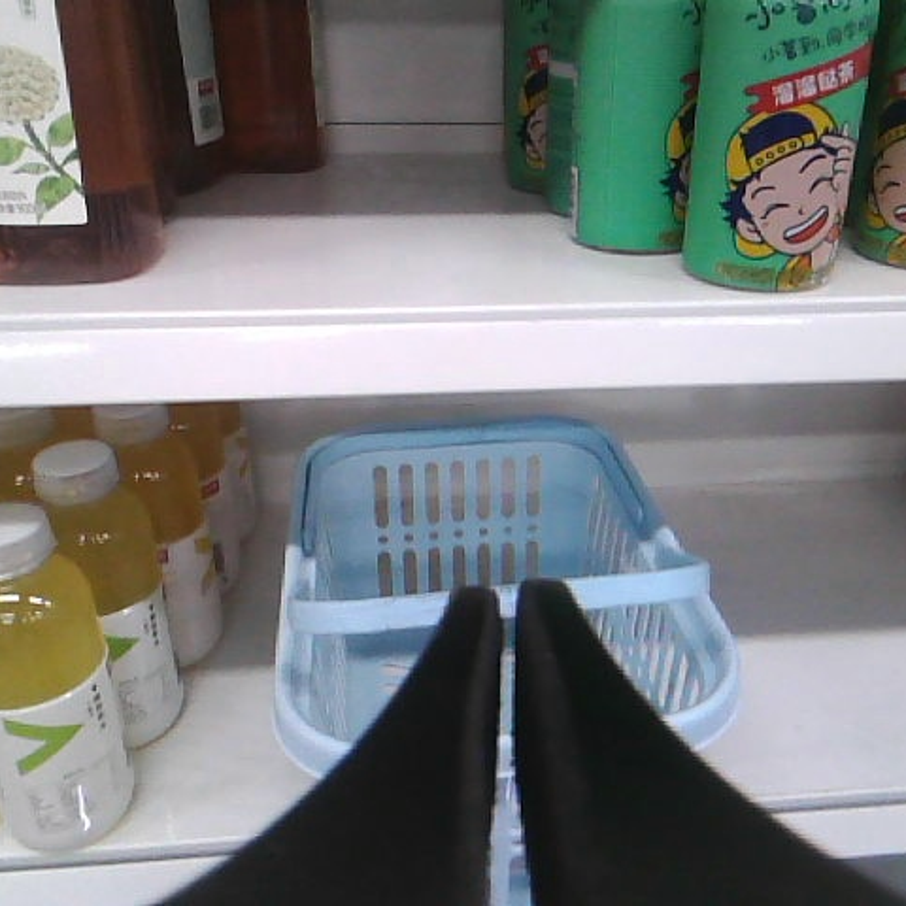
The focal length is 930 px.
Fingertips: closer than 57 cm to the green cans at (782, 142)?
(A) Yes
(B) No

A

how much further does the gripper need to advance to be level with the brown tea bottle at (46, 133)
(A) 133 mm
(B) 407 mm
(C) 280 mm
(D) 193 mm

C

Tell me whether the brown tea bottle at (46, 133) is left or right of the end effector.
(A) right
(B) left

B

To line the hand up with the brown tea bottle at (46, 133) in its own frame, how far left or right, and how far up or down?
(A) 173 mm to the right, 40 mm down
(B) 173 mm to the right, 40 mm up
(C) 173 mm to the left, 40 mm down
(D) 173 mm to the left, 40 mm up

D

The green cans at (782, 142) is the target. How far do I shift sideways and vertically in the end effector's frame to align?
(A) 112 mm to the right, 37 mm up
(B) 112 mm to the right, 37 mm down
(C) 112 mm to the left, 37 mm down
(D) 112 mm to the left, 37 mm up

A

